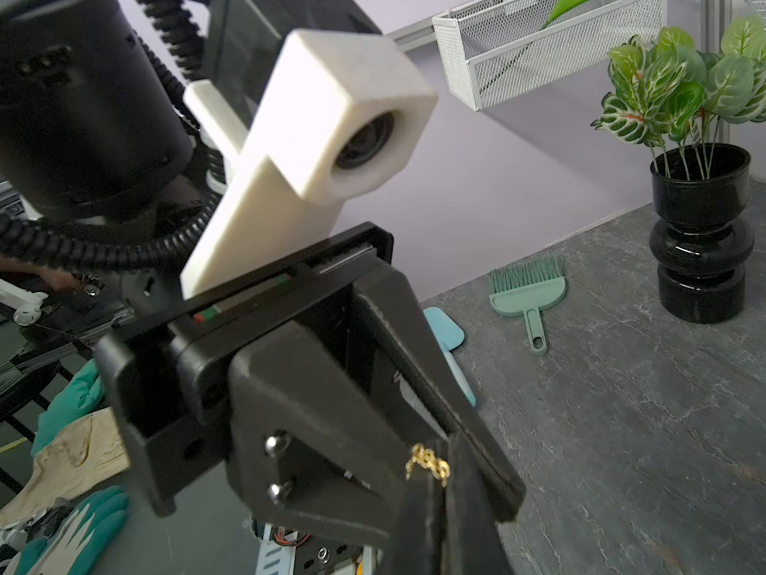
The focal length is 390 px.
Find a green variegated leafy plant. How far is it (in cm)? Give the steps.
Position in the image: (679, 88)
Opposite edges: (630, 40), (748, 121)
Apparent size = √((748 - 630)² + (121 - 40)²) = 143 px
True size ≈ 14.5 cm
Depth = focal length · true size / apparent size = 390 · 14.5 / 143 = 39.5 cm
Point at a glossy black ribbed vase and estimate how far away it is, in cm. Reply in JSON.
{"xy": [703, 239], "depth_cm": 42.9}
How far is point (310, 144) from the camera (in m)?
0.081
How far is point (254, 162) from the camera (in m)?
0.095
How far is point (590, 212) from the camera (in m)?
0.724
